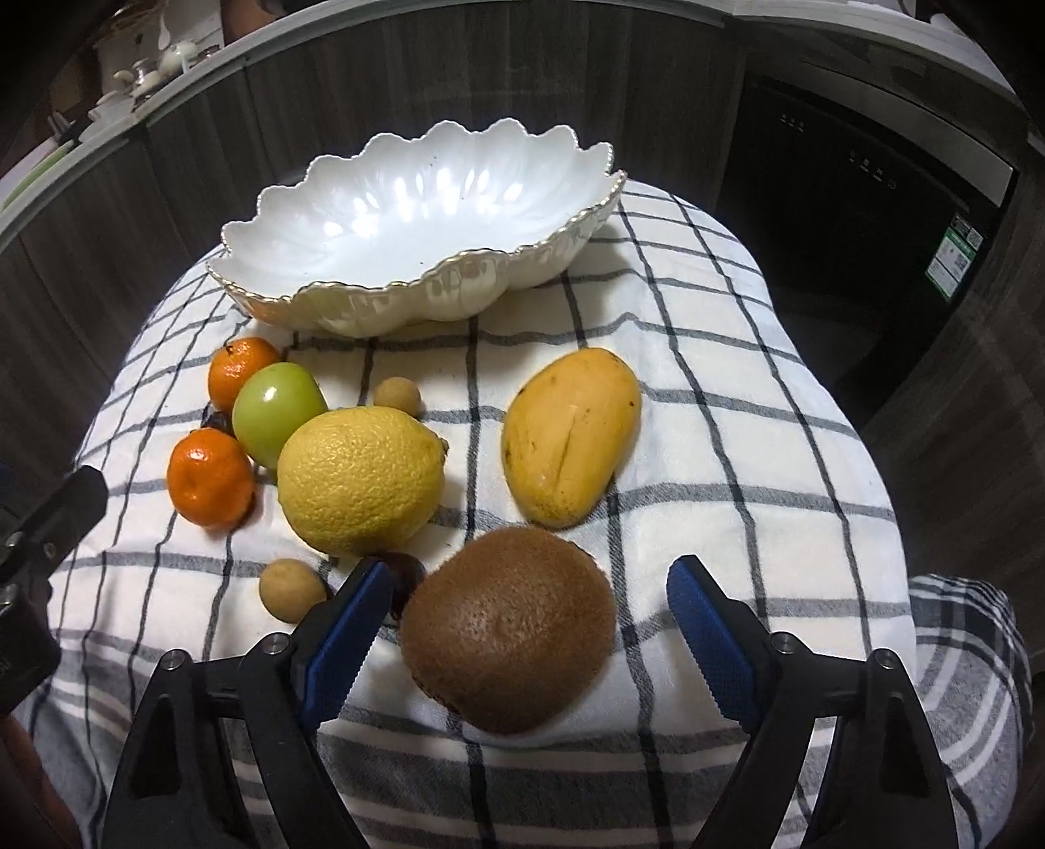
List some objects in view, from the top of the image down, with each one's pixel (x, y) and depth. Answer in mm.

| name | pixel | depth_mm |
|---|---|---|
| white scalloped bowl | [437, 225] | 285 |
| small tan longan | [400, 393] | 177 |
| yellow mango | [565, 433] | 146 |
| yellow lemon | [358, 480] | 122 |
| small tan longan | [288, 588] | 122 |
| brown kiwi fruit | [513, 627] | 93 |

